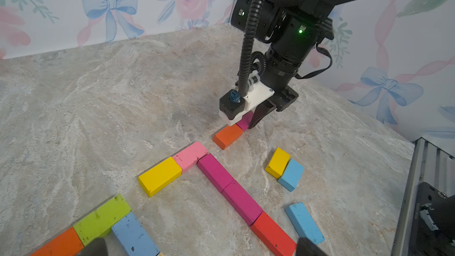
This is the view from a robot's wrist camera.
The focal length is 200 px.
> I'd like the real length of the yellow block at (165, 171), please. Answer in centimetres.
Somewhere around 6.1 cm.
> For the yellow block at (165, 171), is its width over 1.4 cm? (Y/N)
Y
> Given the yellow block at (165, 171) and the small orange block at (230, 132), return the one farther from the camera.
The small orange block.
